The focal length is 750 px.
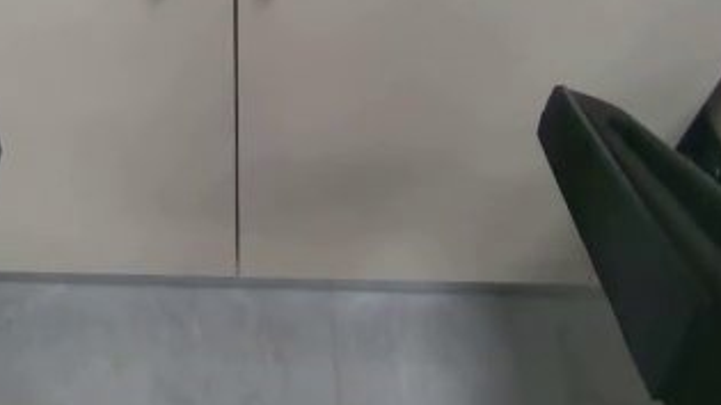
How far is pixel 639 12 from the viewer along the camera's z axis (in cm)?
60.9

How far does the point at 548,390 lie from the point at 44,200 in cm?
62.2

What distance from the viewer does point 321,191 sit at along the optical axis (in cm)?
74.8

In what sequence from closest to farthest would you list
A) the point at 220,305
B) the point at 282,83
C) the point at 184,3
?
1. the point at 184,3
2. the point at 282,83
3. the point at 220,305

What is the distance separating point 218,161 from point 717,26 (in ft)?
1.40

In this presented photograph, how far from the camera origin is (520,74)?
0.65 m

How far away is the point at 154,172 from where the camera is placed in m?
0.70

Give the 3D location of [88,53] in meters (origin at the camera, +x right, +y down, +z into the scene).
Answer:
(-0.221, -0.121, 0.572)

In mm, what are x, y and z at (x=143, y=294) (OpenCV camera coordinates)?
(-278, 117, 927)

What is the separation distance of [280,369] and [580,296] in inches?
15.80

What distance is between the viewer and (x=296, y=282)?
38.03 inches

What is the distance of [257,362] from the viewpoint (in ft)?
2.95

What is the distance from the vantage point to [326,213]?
78.1 cm

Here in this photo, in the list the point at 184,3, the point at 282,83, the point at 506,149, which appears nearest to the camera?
the point at 184,3

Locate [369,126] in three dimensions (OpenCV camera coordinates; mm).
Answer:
(5, -69, 681)

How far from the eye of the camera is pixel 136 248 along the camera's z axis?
79.9cm

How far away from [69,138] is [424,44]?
1.065ft

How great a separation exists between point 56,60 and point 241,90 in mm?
157

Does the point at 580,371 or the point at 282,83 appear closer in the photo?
the point at 282,83

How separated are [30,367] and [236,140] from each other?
1.353 feet

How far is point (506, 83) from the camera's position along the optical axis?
2.147ft

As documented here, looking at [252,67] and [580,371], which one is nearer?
[252,67]

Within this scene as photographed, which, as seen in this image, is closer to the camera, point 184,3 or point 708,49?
point 184,3
